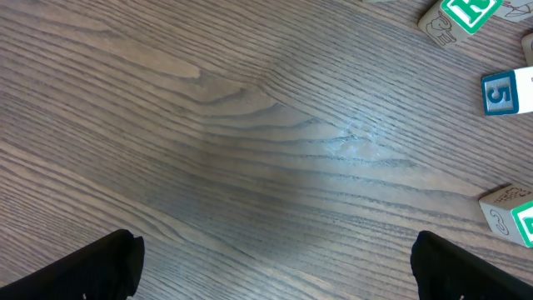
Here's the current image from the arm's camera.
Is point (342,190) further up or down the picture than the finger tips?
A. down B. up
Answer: B. up
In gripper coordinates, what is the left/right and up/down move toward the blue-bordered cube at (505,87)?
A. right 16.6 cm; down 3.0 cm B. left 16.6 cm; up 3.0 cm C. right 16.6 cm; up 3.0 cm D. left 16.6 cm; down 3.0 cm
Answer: C. right 16.6 cm; up 3.0 cm
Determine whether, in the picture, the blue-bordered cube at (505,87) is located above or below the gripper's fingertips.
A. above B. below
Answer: A. above
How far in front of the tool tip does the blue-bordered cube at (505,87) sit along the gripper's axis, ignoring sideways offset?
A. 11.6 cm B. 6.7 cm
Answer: A. 11.6 cm
